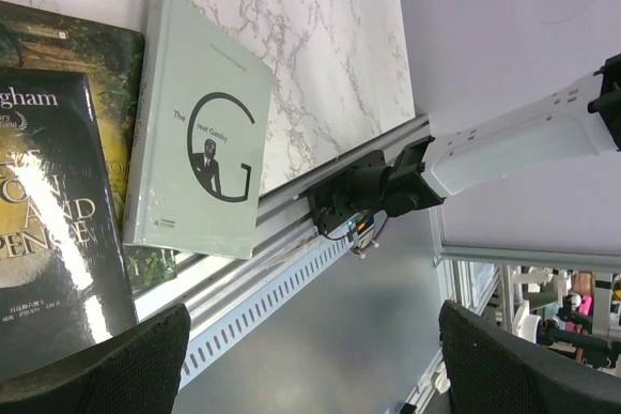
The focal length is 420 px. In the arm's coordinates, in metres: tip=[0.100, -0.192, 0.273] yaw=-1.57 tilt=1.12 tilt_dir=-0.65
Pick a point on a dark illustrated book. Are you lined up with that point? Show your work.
Dark illustrated book: at (49, 293)
Spot straight below the gripper: (56, 268)
Gap right in the image ≈ -0.005 m
Gap up in the image ≈ -0.018 m
Image right, in the arm's axes = (cos(yaw), sin(yaw)) = (cos(-1.57), sin(-1.57)) = (0.001, -1.000)
Image up, in the arm's axes = (-sin(yaw), cos(yaw)) = (1.000, 0.001)
Move = gap right × image right + gap up × image up = -0.005 × (0.001, -1.000) + (-0.018) × (1.000, 0.001) = (-0.018, 0.005) m
Target = tip + move = (0.100, -0.192) + (-0.018, 0.005) = (0.082, -0.187) m
Length of the move = √((-0.018)² + 0.005²) = 0.019 m
Lined up (within 0.02 m)? 0.019 < 0.02, so yes
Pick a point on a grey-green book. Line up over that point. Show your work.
Grey-green book: at (206, 88)
Spot straight below the gripper: (56, 268)
Gap right in the image ≈ 0.134 m
Gap up in the image ≈ 0.156 m
Image right, in the arm's axes = (cos(yaw), sin(yaw)) = (cos(-1.57), sin(-1.57)) = (0.001, -1.000)
Image up, in the arm's axes = (-sin(yaw), cos(yaw)) = (1.000, 0.001)
Move = gap right × image right + gap up × image up = 0.134 × (0.001, -1.000) + 0.156 × (1.000, 0.001) = (0.156, -0.134) m
Target = tip + move = (0.100, -0.192) + (0.156, -0.134) = (0.256, -0.326) m
Length of the move = √(0.156² + (-0.134)²) = 0.206 m
Lined up before the move (within 0.02 m)? 0.206 ≥ 0.02, so no
